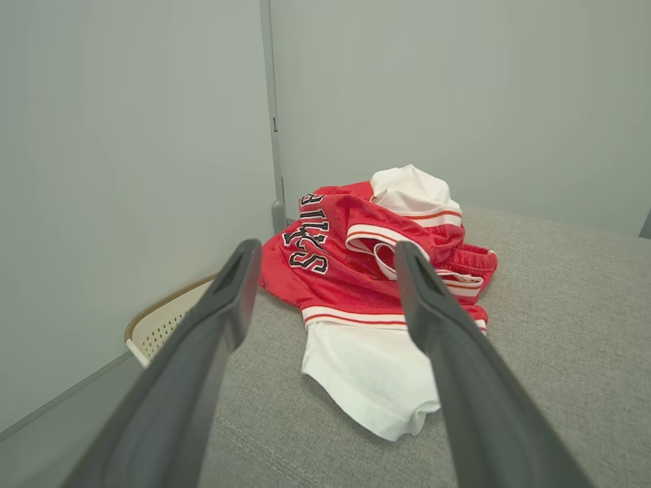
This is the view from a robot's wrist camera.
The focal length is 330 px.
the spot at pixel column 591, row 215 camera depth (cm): 71.9
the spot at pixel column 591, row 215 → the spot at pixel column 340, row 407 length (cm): 75.9
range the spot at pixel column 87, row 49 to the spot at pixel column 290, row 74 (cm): 58.6
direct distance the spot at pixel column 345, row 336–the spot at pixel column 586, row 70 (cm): 72.1
